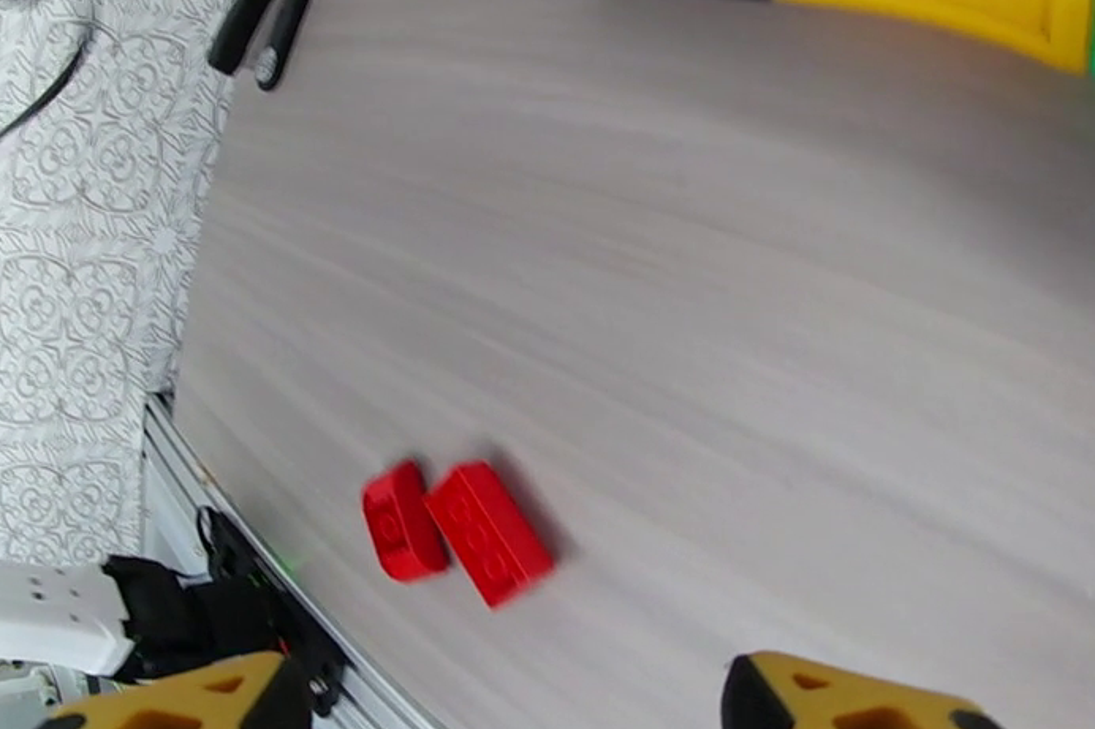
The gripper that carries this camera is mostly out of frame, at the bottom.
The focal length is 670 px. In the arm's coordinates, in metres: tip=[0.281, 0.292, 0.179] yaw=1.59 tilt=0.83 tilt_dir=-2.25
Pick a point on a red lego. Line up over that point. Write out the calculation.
Red lego: at (499, 549)
Where the gripper would land: (835, 502)
Offset right in the picture ≈ -0.140 m
Offset up in the picture ≈ -0.030 m
Picture right, in the arm's axes = (cos(yaw), sin(yaw)) = (cos(1.59), sin(1.59)) = (-0.019, 1.000)
Picture up, in the arm's axes = (-sin(yaw), cos(yaw)) = (-1.000, -0.019)
Move = offset right × picture right + offset up × picture up = -0.140 × (-0.019, 1.000) + (-0.030) × (-1.000, -0.019) = (0.033, -0.139) m
Target = tip + move = (0.281, 0.292) + (0.033, -0.139) = (0.314, 0.153) m
Distance to move = √(0.033² + (-0.139)²) = 0.143 m
Lined up before moving (within 0.02 m)? 0.143 ≥ 0.02, so no
